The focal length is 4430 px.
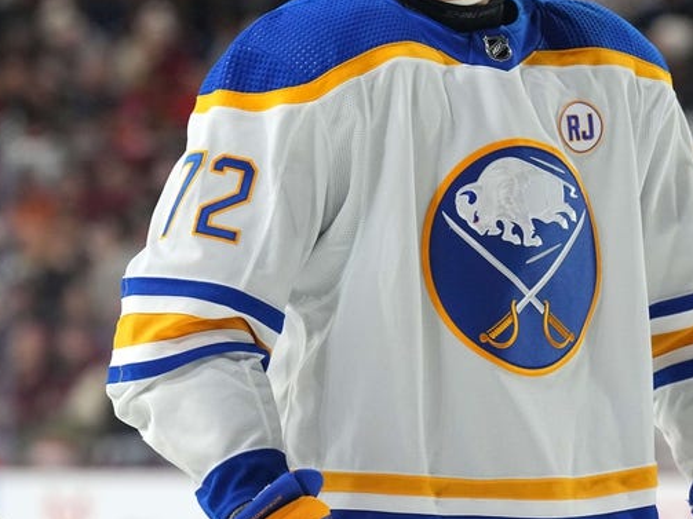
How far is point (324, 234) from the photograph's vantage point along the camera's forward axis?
4126mm

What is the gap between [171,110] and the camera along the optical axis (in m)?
18.3

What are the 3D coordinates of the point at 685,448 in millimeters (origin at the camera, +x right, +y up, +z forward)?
(350, -195, 4570)

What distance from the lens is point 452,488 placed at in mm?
4086

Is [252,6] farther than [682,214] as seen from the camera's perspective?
Yes

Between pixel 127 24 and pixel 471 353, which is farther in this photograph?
pixel 127 24

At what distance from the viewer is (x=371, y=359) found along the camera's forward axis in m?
4.05

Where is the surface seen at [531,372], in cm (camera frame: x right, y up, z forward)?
(17, -10, 410)

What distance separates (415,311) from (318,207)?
0.13 m

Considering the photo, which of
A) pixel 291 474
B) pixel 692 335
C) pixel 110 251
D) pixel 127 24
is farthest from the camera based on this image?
pixel 127 24

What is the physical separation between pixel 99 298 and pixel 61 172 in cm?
45

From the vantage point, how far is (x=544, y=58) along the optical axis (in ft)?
14.2

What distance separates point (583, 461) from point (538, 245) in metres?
0.22

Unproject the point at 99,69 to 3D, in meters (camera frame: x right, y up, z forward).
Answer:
(-1.08, 0.83, 19.47)

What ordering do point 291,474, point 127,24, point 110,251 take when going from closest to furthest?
point 291,474, point 110,251, point 127,24

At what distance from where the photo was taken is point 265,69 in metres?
4.08

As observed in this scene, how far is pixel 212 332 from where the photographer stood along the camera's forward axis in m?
3.94

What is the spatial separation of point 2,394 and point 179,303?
10480 millimetres

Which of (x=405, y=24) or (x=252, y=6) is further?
(x=252, y=6)

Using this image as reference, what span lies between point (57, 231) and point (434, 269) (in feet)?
33.0

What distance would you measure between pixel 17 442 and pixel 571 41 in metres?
10.2

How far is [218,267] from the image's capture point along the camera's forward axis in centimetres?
396

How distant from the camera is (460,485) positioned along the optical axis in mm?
4086
